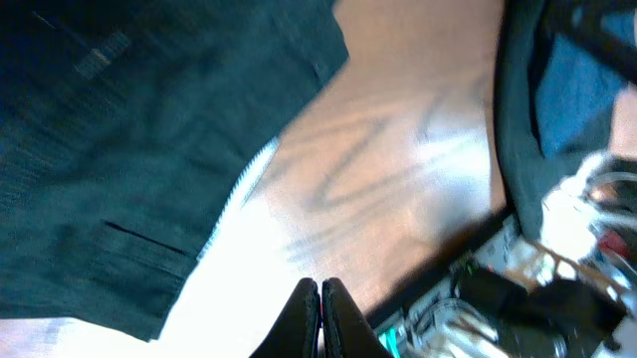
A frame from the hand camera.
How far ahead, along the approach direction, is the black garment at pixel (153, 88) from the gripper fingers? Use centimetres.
about 11.9 cm
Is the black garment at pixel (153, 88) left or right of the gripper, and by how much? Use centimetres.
9.6 cm to the left
